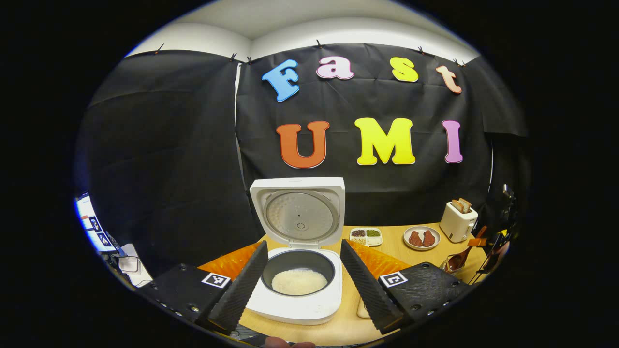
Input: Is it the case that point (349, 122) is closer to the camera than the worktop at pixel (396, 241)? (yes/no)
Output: no
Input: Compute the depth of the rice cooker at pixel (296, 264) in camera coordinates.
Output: about 41.0cm
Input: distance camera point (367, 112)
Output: about 76.1cm
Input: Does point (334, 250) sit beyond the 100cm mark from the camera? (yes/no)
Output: no
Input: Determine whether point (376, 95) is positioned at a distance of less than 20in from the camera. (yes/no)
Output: no
